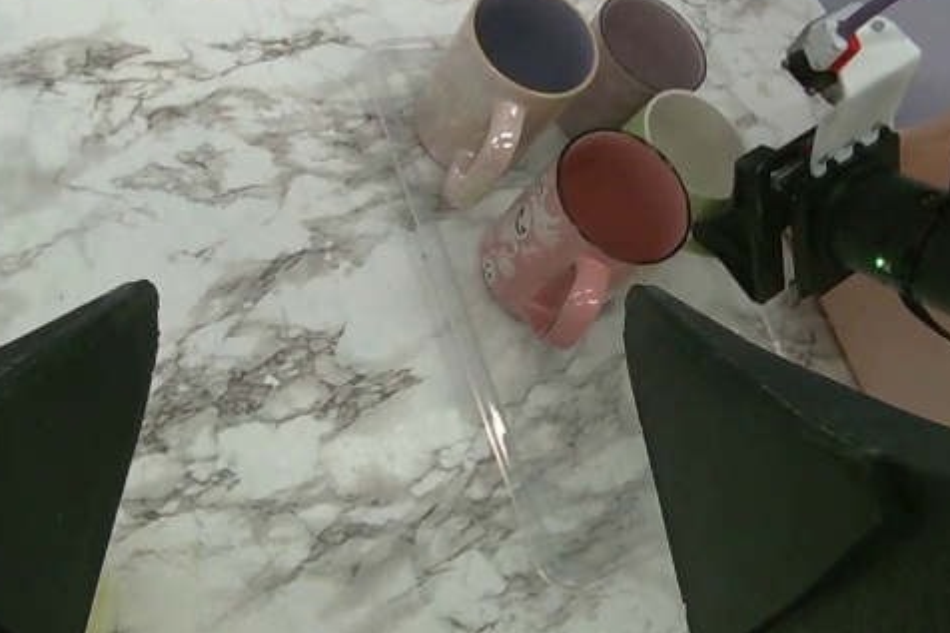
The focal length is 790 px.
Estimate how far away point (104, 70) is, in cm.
50.0
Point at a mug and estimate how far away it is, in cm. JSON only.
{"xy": [519, 58], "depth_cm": 50.5}
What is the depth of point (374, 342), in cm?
48.3
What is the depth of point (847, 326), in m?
0.59
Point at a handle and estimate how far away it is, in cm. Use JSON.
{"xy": [474, 172], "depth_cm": 47.0}
